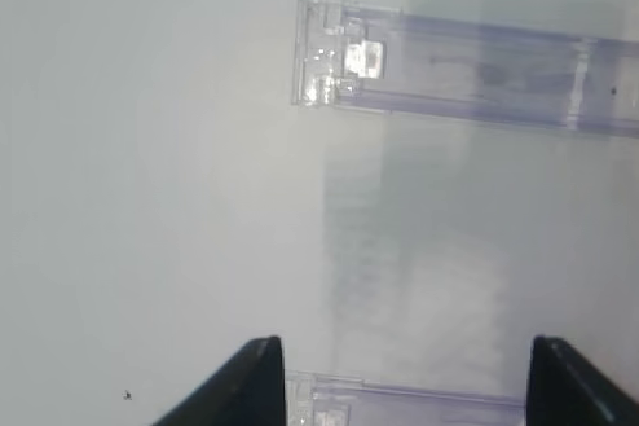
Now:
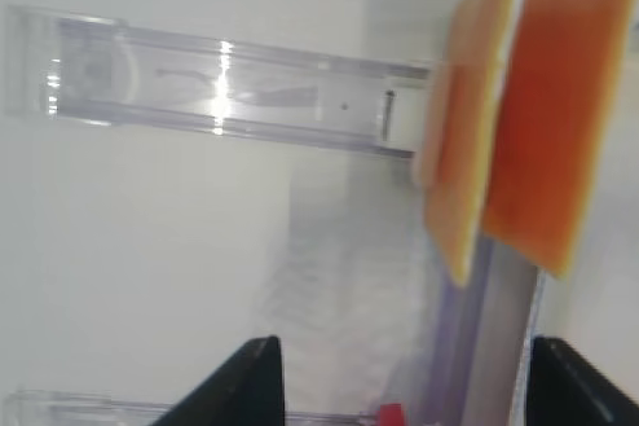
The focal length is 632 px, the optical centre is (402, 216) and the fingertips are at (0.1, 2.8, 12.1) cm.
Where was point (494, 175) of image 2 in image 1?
out of view
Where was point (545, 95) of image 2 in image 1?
out of view
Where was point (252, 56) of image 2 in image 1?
[524, 41]
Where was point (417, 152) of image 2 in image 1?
out of view
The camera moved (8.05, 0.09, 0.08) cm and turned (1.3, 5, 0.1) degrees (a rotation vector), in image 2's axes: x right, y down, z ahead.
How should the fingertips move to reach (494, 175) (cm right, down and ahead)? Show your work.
Match in image 1: out of view, so can't triangulate
Estimated depth ~ 20.5 cm
Right of the camera = (x - centre x) * depth / focal length = (494 - 402) * 20.5 / 632 = 3.0 cm
Down from the camera = (y - centre y) * depth / focal length = (175 - 216) * 20.5 / 632 = -1.3 cm
From the fingertips = (right, down, depth) - fingertips = (3.0, -1.3, 20.5) - (0.1, 2.8, 12.1) = (2.9, -4.1, 8.4) cm
Between the fingers? no
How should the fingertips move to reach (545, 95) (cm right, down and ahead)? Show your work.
Match in image 1: out of view, so can't triangulate
Estimated depth ~ 17.8 cm
Right of the camera = (x - centre x) * depth / focal length = (545 - 402) * 17.8 / 632 = 4.0 cm
Down from the camera = (y - centre y) * depth / focal length = (95 - 216) * 17.8 / 632 = -3.4 cm
From the fingertips = (right, down, depth) - fingertips = (4.0, -3.4, 17.8) - (0.1, 2.8, 12.1) = (3.9, -6.2, 5.7) cm
Between the fingers? no
